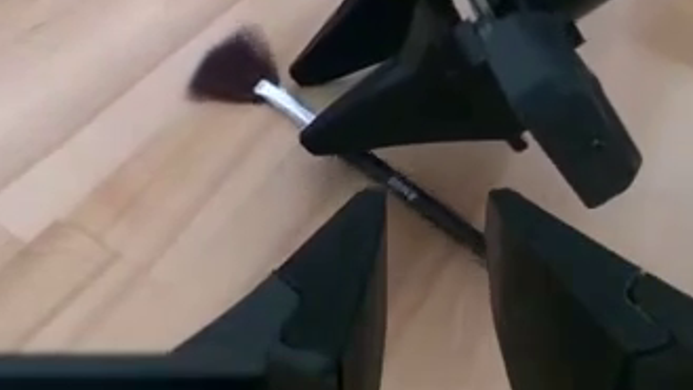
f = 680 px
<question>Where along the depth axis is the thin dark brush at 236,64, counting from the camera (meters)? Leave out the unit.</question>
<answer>0.293</answer>
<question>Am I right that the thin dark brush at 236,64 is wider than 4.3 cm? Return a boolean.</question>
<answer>false</answer>
